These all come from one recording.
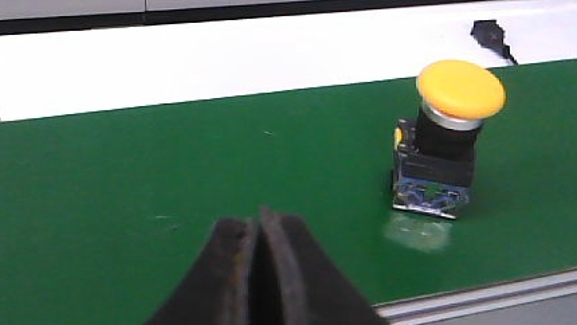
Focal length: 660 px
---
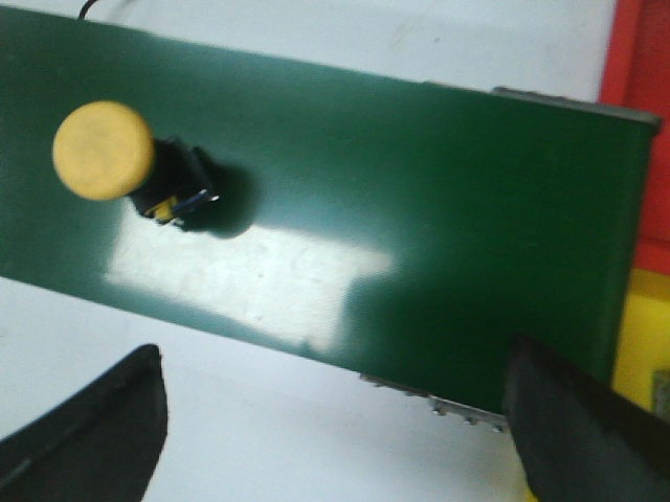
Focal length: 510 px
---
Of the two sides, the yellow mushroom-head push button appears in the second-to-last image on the right.
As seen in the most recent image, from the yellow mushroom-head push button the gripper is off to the right.
